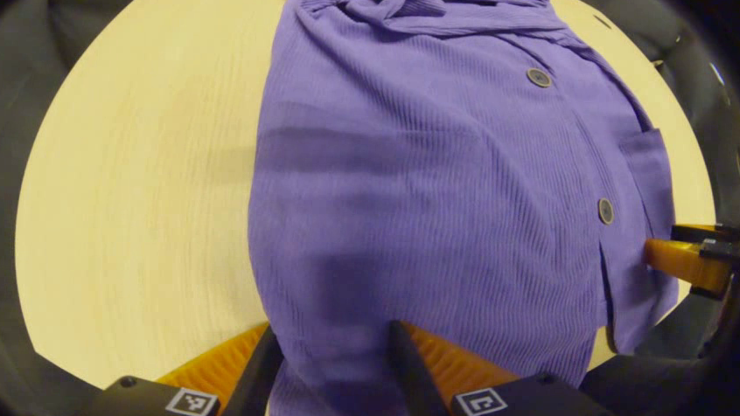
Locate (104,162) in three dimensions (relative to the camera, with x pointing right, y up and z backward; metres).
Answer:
(-0.213, 0.044, -0.147)

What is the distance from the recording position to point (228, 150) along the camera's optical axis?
0.15 meters

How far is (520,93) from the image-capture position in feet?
0.57

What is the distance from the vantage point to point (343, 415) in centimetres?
11.3

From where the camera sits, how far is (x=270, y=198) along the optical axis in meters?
0.14

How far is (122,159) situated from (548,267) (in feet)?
1.01

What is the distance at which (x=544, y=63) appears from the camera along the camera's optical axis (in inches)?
7.20

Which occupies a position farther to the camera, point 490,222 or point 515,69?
point 515,69

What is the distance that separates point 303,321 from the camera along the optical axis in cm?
12.5

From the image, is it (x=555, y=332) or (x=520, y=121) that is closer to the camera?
(x=555, y=332)

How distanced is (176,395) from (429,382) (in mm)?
89

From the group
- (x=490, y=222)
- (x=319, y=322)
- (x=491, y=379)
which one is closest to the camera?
(x=491, y=379)

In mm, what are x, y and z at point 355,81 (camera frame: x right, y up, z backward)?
(-7, 92, -163)

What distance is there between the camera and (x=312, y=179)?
0.479 feet

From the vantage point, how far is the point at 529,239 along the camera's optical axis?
146mm

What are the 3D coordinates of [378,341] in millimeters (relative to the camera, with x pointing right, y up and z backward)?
(6, -77, -127)

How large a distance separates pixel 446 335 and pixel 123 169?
0.818 ft

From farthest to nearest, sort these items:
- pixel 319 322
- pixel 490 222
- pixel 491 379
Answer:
pixel 490 222
pixel 319 322
pixel 491 379

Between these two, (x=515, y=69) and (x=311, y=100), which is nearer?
(x=311, y=100)

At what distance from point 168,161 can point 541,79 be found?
11.65 inches

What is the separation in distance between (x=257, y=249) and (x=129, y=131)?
0.17 metres

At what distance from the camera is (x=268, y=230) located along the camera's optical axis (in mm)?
136

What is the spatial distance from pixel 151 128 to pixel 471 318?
0.851ft
